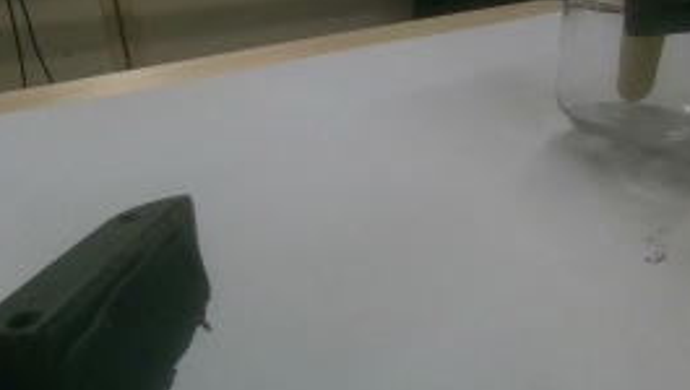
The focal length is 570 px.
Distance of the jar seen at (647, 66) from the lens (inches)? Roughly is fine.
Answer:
approx. 10 in
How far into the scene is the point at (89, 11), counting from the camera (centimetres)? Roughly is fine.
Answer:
approx. 135 cm
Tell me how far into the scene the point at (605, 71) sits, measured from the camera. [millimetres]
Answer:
approx. 267 mm
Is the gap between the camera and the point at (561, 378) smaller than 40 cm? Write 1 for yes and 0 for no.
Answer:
1
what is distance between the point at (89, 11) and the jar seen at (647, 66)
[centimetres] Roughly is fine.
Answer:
approx. 136 cm
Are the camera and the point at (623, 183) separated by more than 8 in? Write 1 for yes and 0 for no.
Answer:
1
